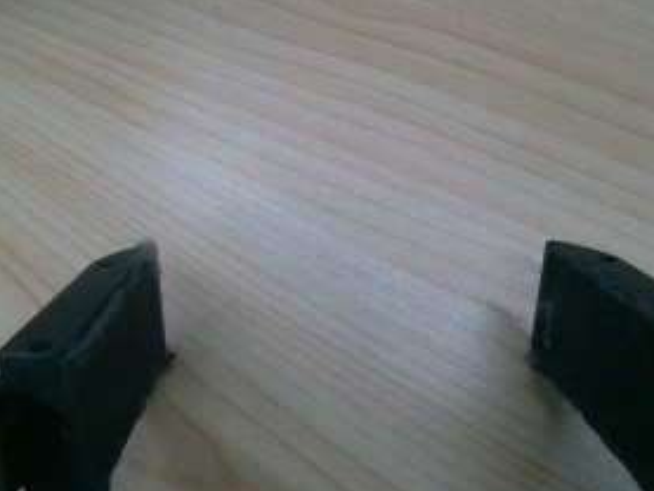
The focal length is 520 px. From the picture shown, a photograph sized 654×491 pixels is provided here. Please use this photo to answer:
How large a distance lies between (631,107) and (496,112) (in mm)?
47

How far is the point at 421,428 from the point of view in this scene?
12.9cm

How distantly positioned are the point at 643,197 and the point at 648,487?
0.113m

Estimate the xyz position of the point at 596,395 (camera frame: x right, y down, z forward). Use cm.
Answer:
(4.5, 2.5, 8.7)

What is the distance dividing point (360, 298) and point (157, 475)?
0.068m

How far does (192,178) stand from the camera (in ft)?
0.540

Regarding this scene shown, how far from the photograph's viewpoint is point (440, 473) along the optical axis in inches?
4.89

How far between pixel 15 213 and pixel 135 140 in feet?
0.146

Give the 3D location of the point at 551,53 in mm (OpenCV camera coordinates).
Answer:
(84, -72, 193)

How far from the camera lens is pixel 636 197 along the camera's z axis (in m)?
0.163

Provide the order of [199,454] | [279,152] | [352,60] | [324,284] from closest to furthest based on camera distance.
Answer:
1. [199,454]
2. [324,284]
3. [279,152]
4. [352,60]

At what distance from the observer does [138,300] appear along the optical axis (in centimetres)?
8.7

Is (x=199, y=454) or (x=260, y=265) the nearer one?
(x=199, y=454)

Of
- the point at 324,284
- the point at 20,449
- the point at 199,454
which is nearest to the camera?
the point at 20,449

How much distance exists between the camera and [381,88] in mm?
184

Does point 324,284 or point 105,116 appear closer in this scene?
point 324,284

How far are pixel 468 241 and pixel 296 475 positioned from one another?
0.081 m

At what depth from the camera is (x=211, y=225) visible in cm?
15.6

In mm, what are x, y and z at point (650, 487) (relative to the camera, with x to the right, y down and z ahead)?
(46, 35, 75)

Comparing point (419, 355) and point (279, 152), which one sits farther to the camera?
point (279, 152)

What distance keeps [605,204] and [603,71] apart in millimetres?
59

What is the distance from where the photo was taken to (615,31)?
0.653 feet

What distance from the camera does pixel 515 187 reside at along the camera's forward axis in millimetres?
164
